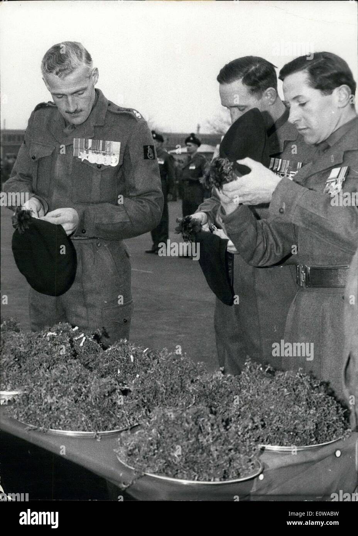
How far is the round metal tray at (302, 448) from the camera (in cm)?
185.5
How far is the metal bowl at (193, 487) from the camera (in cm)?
173.7
